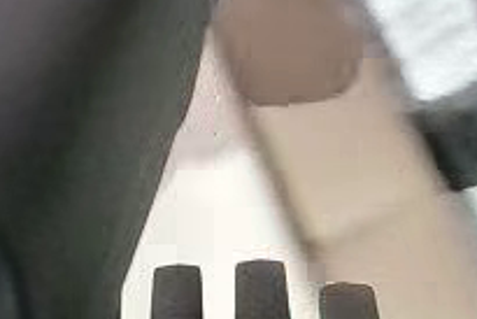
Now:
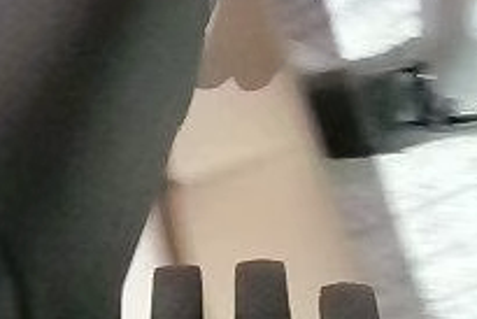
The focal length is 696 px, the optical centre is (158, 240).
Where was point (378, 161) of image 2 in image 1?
[473, 193]
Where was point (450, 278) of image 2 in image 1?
out of view
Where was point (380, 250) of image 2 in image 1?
out of view
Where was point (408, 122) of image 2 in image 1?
out of view
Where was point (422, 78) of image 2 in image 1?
out of view
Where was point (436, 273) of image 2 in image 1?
out of view
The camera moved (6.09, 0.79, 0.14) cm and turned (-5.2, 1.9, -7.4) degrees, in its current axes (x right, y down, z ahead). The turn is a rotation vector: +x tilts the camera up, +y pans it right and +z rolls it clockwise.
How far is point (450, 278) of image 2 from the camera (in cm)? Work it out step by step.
Match in image 1: out of view, so can't triangulate
Depth by eye ~ 54.9 cm
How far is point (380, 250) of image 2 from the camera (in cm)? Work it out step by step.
Match in image 1: out of view, so can't triangulate
Depth by eye ~ 56.3 cm
